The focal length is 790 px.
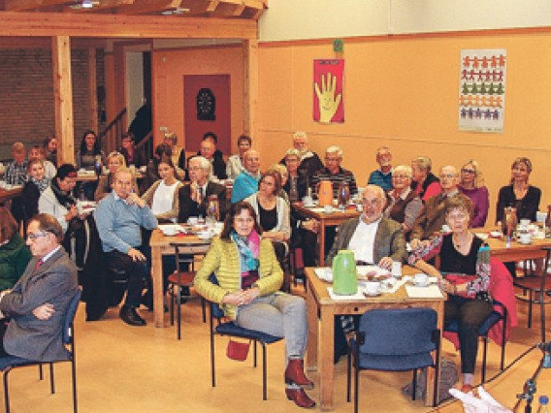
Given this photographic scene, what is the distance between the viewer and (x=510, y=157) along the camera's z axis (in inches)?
373

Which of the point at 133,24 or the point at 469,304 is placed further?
the point at 133,24

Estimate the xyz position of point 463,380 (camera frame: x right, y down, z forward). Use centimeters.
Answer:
(132, 123, 570)

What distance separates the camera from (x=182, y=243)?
698 cm

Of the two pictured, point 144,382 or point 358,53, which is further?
point 358,53

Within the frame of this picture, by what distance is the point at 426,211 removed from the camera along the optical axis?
760 centimetres

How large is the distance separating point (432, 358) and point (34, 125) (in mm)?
12409

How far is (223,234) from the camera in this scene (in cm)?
592

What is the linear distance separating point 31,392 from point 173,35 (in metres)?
6.95

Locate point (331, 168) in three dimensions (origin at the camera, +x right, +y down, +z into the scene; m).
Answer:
(0.67, -0.47, 9.72)

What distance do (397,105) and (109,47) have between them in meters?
7.86

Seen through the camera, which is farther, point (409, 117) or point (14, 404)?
point (409, 117)

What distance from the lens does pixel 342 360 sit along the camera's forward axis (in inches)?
254

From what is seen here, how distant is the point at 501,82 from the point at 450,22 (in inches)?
43.1

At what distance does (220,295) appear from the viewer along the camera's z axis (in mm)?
5652

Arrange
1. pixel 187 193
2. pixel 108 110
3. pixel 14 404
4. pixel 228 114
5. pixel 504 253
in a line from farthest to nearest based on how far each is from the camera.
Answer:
1. pixel 108 110
2. pixel 228 114
3. pixel 187 193
4. pixel 504 253
5. pixel 14 404

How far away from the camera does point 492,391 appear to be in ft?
13.7

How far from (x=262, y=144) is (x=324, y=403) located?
8112 mm

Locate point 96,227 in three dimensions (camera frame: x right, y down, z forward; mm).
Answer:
(-1665, 194, 7302)

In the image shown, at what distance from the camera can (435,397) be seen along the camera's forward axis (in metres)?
5.61

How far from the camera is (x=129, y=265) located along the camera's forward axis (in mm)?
7349

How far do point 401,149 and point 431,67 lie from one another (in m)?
1.16

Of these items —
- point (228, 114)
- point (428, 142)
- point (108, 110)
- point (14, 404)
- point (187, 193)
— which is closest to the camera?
point (14, 404)
